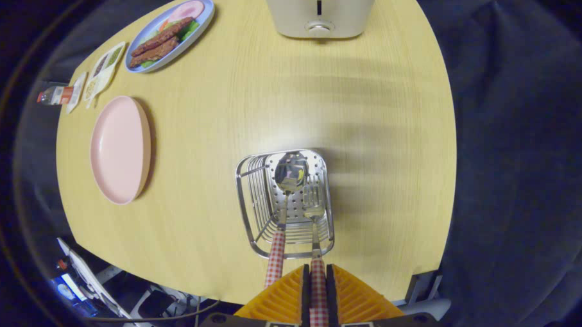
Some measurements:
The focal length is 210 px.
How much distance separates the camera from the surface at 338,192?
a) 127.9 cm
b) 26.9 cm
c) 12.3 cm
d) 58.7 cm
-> b
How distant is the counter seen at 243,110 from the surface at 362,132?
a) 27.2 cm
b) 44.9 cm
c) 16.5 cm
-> c
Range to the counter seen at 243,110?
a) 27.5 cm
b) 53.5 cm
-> a
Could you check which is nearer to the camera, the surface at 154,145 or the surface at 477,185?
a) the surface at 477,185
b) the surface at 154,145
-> b
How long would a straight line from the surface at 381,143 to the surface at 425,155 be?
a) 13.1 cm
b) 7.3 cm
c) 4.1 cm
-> b
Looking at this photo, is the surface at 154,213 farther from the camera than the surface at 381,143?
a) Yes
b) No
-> a
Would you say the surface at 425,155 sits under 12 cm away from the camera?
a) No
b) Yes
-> a
